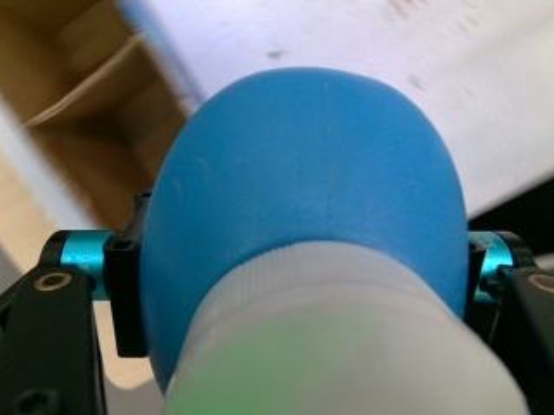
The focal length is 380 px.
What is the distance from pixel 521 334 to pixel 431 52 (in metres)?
0.372

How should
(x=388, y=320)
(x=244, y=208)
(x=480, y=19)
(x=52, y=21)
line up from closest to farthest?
(x=388, y=320), (x=244, y=208), (x=52, y=21), (x=480, y=19)

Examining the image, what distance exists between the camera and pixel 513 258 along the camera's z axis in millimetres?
102

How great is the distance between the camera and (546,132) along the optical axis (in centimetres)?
41.7

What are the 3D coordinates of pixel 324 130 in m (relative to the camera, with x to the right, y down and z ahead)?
(0.011, -0.017, 0.087)

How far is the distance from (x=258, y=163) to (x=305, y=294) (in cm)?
3.3

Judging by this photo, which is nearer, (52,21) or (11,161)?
(52,21)

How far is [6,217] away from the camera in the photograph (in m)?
0.398

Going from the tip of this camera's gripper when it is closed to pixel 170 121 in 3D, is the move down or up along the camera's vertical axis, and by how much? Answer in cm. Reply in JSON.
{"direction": "up", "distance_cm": 9.1}

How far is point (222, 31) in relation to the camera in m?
0.369

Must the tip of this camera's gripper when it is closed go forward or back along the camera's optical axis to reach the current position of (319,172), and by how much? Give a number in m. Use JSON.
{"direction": "back", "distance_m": 0.029}

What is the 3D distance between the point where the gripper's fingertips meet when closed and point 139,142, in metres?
0.316

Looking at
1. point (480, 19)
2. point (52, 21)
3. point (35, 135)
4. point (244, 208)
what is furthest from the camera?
point (480, 19)

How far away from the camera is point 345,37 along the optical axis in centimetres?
37.8

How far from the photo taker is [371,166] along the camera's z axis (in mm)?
86

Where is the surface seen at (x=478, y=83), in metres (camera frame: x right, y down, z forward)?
(0.203, -0.126, 0.400)

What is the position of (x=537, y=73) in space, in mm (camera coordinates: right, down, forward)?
(261, -135, 401)

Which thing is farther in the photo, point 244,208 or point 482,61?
point 482,61

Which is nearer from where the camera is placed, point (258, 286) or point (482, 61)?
point (258, 286)

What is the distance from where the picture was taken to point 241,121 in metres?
0.087

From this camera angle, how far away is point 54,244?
0.094 m

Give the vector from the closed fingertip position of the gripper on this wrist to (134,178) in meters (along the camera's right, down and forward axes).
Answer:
(-0.134, -0.029, 0.231)

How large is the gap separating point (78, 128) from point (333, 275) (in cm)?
29.4

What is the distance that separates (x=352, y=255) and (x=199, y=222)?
3.4 cm

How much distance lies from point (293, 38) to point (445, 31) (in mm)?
150

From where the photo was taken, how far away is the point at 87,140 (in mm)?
292

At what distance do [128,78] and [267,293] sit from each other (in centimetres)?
27.6
